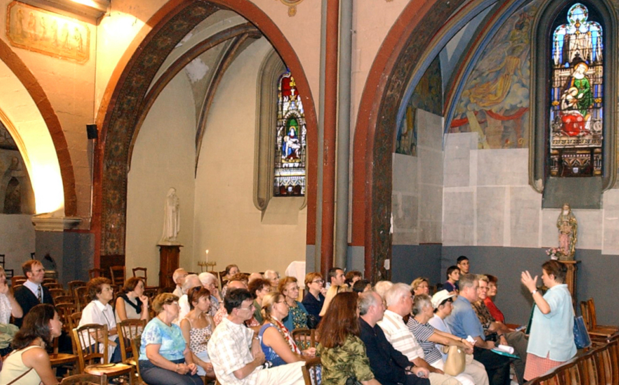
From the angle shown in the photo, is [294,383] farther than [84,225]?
No

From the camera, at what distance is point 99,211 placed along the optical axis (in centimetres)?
1347

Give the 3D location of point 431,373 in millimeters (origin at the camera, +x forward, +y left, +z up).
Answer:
(5748, -939, -1397)

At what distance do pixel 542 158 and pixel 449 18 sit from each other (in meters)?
3.34

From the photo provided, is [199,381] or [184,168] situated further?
[184,168]

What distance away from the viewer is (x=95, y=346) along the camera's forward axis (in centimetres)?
700

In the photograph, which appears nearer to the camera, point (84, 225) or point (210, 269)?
point (84, 225)

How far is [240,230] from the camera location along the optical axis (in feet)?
53.3

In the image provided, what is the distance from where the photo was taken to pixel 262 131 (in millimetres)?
16163

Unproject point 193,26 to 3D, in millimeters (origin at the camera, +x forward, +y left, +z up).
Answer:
(13161, 2038, 2928)

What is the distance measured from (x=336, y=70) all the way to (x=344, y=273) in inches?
111

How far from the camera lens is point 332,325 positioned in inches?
184

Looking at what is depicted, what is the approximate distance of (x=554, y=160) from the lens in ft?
42.6

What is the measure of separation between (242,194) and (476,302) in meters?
9.26

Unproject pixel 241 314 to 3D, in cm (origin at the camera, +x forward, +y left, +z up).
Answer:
(537, 49, -88)

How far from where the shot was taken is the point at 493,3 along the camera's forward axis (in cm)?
1207

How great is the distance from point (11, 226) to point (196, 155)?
18.0 ft

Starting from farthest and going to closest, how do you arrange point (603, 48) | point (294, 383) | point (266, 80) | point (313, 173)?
1. point (266, 80)
2. point (603, 48)
3. point (313, 173)
4. point (294, 383)

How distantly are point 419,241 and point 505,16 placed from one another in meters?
4.21

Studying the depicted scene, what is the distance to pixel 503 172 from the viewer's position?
1325cm

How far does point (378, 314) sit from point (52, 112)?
970 centimetres

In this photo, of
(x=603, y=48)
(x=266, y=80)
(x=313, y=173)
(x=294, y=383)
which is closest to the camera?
(x=294, y=383)

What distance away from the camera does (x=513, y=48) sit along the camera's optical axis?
13.2 metres
